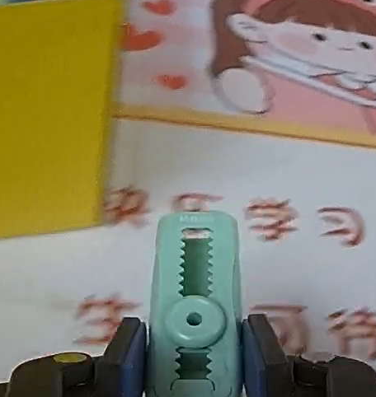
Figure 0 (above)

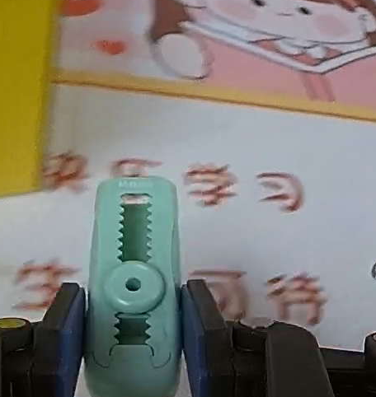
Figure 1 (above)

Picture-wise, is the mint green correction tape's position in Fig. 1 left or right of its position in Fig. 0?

Left.

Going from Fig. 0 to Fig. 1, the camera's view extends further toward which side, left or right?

Right.

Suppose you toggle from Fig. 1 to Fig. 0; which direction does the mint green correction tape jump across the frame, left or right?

Right.

